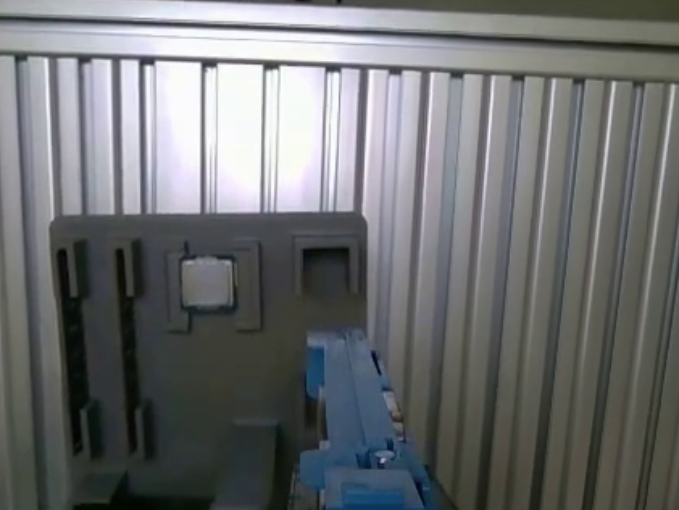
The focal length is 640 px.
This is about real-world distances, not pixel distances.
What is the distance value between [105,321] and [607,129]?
1.151ft

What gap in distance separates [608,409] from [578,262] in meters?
0.11

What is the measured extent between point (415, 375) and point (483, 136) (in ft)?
0.54

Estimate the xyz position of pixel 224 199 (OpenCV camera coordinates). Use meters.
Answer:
(-0.074, -0.036, 0.415)

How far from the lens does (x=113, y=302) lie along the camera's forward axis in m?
0.41

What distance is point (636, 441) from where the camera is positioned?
45.5cm

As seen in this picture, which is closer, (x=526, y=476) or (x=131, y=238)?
(x=131, y=238)

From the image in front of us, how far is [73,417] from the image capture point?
0.40 m

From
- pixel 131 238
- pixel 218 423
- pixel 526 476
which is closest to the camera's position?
pixel 131 238

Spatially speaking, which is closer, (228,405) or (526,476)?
(228,405)

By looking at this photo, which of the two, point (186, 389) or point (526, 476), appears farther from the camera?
point (526, 476)

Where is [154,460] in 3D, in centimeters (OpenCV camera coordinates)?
(-12.8, 14.1, 42.3)

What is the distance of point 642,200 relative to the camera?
0.43m

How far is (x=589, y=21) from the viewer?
0.42 meters

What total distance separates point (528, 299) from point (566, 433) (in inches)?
4.10

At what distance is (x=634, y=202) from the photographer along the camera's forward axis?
1.426ft

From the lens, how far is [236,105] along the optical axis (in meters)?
0.41

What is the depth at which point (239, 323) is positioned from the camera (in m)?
0.41

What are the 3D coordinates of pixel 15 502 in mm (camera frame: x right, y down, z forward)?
(-232, 177, 432)

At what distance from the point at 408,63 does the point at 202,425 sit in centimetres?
27.3

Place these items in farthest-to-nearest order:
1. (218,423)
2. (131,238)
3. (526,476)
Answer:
(526,476) > (218,423) > (131,238)

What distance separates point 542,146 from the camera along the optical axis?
428mm

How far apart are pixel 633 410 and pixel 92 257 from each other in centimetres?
38.6
